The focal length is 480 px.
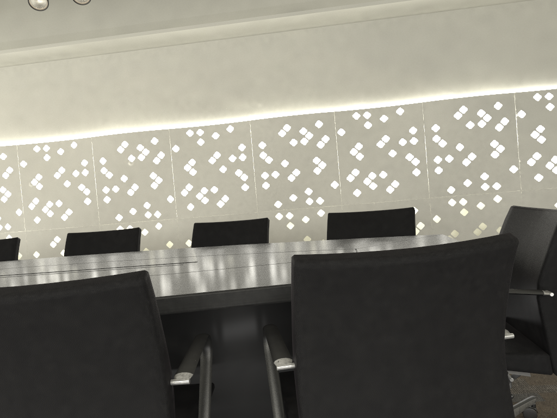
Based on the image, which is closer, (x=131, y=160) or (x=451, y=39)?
(x=451, y=39)

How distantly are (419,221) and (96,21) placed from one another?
9.09ft

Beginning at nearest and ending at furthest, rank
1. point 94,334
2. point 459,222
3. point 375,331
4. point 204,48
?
point 94,334
point 375,331
point 459,222
point 204,48

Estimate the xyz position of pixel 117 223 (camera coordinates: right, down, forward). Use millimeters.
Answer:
(-1192, 107, 3576)

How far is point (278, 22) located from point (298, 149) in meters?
0.86

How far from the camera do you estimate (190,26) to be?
10.6ft

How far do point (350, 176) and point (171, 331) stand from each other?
2.27m

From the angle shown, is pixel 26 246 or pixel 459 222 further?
pixel 26 246

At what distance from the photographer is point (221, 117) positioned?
11.5 feet

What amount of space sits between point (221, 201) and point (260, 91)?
0.84 metres

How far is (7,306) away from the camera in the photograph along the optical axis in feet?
2.48

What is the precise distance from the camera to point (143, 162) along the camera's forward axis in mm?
3512

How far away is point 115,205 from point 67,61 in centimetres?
116

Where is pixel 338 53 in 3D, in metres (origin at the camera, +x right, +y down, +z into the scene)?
(0.42, -1.09, 3.40)

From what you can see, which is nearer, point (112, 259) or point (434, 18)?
point (112, 259)

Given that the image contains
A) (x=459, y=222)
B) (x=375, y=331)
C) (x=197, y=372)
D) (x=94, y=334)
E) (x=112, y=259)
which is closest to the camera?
(x=94, y=334)

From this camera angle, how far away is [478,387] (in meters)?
0.91

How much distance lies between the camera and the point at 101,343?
80cm

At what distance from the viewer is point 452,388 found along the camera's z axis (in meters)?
0.90

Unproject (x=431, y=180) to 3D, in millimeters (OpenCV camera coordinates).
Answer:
(1040, -195, 3287)

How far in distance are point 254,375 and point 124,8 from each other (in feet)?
10.2

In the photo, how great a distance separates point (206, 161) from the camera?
3.47 metres

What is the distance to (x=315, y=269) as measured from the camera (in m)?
0.81
